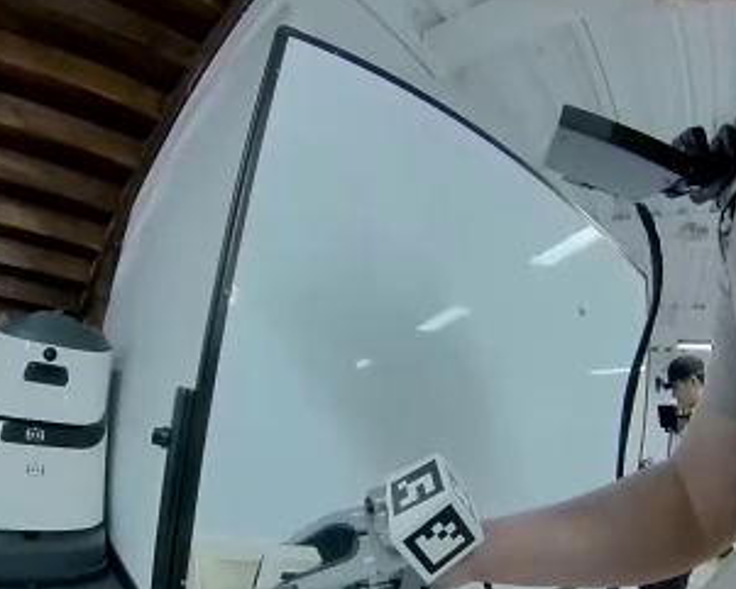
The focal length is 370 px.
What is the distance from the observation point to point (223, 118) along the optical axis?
1.37 m

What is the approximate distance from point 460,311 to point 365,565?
0.42m

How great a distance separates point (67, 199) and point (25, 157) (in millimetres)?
298

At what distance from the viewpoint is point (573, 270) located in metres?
0.81

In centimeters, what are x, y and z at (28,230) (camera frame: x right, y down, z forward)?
(-172.1, -46.8, 151.4)

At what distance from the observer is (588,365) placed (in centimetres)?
78.9

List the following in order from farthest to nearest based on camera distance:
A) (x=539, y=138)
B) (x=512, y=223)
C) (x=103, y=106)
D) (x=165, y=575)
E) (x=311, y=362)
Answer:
(x=539, y=138), (x=103, y=106), (x=512, y=223), (x=311, y=362), (x=165, y=575)

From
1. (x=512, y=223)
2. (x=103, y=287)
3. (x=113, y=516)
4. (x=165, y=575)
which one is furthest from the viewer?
(x=103, y=287)

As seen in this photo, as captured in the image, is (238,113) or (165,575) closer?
(165,575)

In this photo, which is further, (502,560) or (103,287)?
(103,287)

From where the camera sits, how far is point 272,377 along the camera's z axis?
41.1 cm

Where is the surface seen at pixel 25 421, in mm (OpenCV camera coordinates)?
(-1174, 361, 888)

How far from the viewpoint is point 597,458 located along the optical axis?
777 millimetres

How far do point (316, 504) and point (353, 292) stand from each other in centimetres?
28.0

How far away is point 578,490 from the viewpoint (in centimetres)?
72.2

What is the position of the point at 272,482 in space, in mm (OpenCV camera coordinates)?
(-108, 217, 380)

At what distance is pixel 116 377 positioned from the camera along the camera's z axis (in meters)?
1.42

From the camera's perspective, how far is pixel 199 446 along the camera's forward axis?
341 millimetres

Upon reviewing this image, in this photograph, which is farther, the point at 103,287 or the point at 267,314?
the point at 103,287

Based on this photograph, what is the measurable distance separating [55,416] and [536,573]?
1454 mm

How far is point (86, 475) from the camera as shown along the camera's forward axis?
1027 mm

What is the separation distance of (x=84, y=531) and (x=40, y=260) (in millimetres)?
1558

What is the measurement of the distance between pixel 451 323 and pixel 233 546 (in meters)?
0.44
